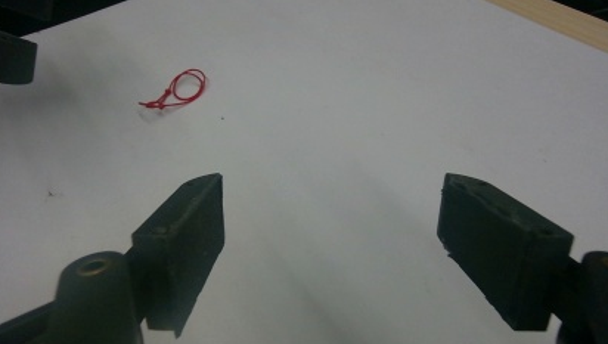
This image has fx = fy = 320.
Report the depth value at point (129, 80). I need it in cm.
26.2 cm

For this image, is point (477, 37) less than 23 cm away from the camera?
nope

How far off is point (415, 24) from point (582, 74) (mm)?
143 mm

